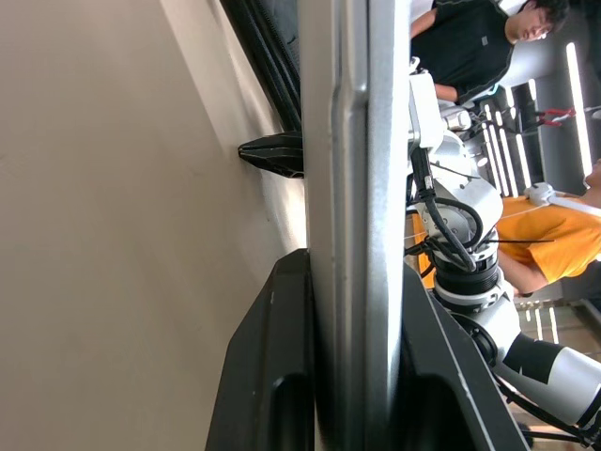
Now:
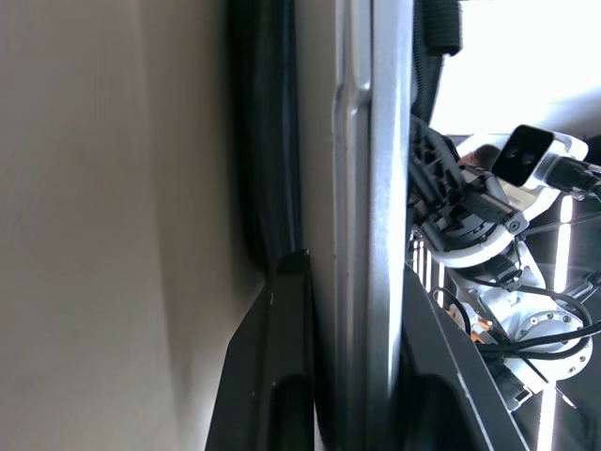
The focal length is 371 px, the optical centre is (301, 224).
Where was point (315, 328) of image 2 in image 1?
on the gripper
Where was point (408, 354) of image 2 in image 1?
on the gripper
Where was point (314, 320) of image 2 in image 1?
on the gripper
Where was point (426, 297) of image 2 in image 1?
on the gripper
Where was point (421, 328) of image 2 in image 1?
on the gripper
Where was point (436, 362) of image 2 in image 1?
on the gripper
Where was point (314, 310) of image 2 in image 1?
on the gripper
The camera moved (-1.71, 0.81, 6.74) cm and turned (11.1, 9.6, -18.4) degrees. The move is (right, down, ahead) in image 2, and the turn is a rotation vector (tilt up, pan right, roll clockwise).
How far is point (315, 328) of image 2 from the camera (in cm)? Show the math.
Match in image 1: it moves with the camera, so can't triangulate
Depth ≈ 7.3 cm
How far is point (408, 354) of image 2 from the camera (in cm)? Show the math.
Match in image 1: it moves with the camera, so can't triangulate
Depth ≈ 6.2 cm
